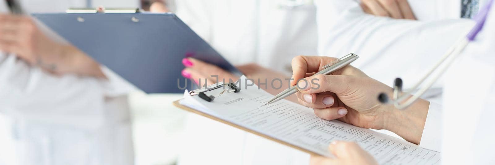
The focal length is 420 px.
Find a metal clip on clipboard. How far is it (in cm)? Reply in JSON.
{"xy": [103, 10], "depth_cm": 71.7}
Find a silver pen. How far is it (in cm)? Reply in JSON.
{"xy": [325, 71], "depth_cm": 56.5}
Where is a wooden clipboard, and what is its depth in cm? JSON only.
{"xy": [241, 128], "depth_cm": 48.2}
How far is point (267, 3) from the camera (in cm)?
94.6
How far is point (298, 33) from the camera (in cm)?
98.7
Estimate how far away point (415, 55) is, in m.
0.70
